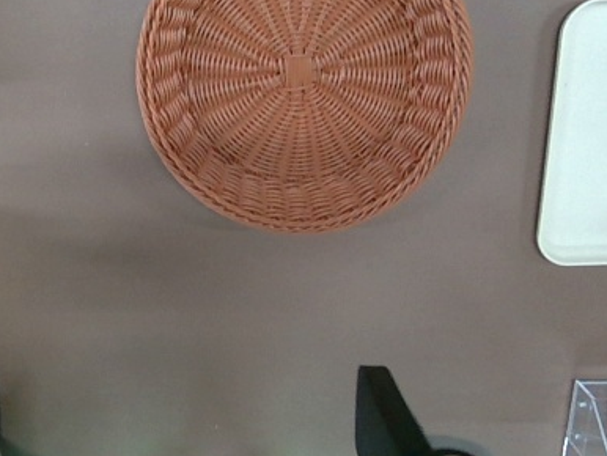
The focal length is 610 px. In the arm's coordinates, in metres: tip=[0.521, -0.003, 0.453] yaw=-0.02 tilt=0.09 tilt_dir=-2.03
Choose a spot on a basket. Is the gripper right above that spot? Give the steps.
Basket: pixel (305, 57)
Spot straight below the gripper: (229, 122)
Offset right in the picture ≈ 0.073 m
Offset up in the picture ≈ 0.061 m
Picture right, in the arm's axes = (cos(yaw), sin(yaw)) = (cos(-0.02), sin(-0.02)) = (1.000, -0.020)
Picture up, in the arm's axes = (-sin(yaw), cos(yaw)) = (0.020, 1.000)
Move = offset right × picture right + offset up × picture up = 0.073 × (1.000, -0.020) + 0.061 × (0.020, 1.000) = (0.074, 0.060) m
Target = tip + move = (0.521, -0.003) + (0.074, 0.060) = (0.595, 0.057) m
Length of the move = √(0.074² + 0.060²) = 0.095 m
Lined up (within 0.02 m)? 0.095 ≥ 0.02, so no
